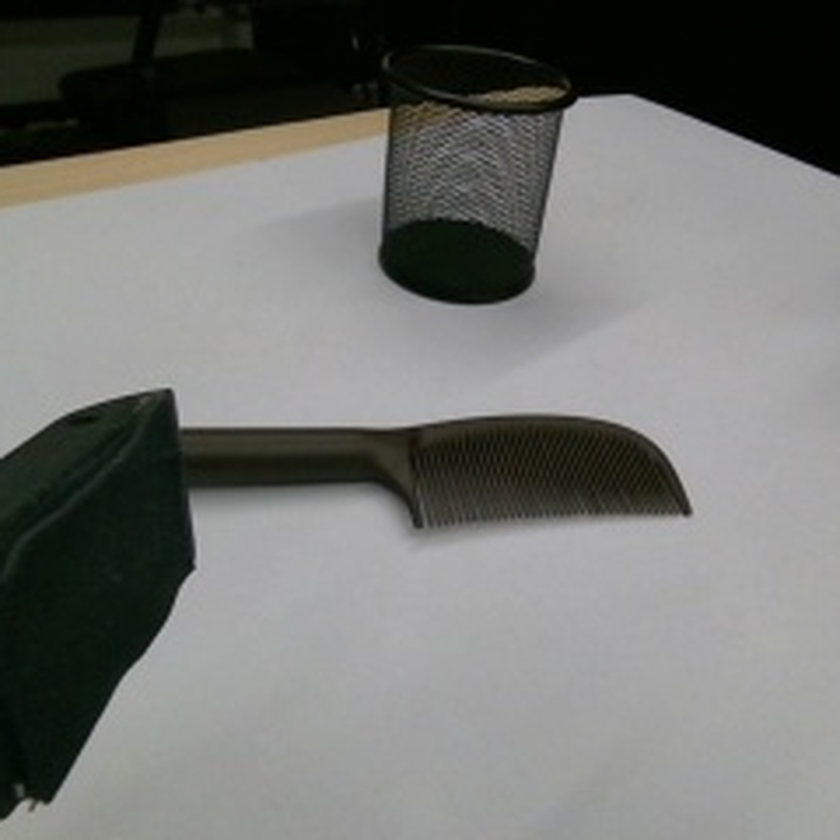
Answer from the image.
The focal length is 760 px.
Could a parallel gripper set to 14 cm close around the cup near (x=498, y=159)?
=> yep
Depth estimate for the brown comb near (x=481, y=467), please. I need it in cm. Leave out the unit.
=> 27.8
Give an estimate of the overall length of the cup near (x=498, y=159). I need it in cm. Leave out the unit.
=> 12.7
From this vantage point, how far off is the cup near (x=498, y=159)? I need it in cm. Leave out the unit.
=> 33.3
